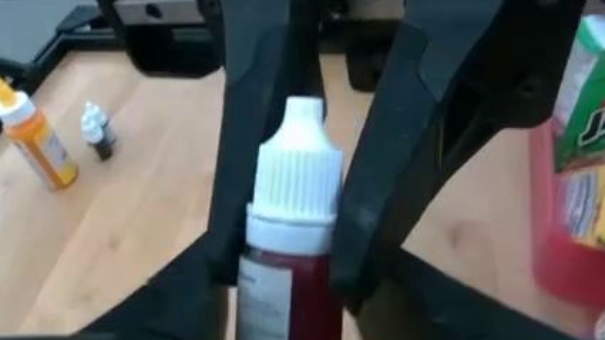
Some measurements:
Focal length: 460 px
Based on real dimensions, which is larger, the orange bottle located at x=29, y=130 or the white cap located at x=301, y=161?
A: the orange bottle
B: the white cap
A: the orange bottle
Is the orange bottle a place that the white cap located at x=301, y=161 reaches by moving closer to the camera or farther from the camera?
A: closer
B: farther
B: farther
Which way does the orange bottle need to move, left or right, to be horizontally centred in the photo?
A: right
B: left
A: right
For the white cap located at x=301, y=161 to end up at the orange bottle, does it shift right or left?
A: right
B: left
B: left
